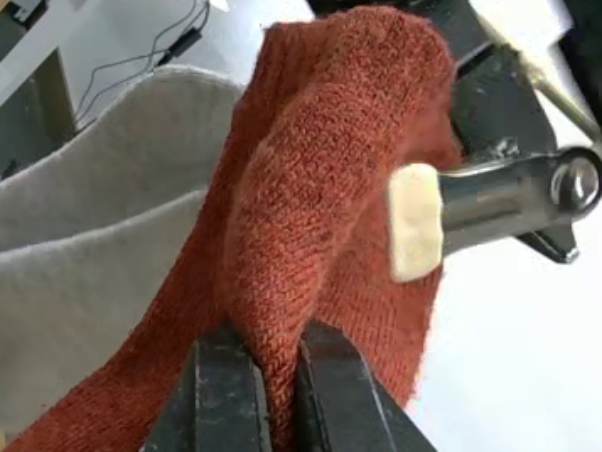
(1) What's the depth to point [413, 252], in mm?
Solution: about 126 millimeters
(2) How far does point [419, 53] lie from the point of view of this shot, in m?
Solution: about 0.104 meters
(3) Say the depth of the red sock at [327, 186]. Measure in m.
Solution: about 0.093 meters
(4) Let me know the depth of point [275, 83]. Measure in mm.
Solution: about 111 millimeters
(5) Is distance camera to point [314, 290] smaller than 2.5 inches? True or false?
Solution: false
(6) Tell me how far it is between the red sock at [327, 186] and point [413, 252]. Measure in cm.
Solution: about 3.8 centimeters
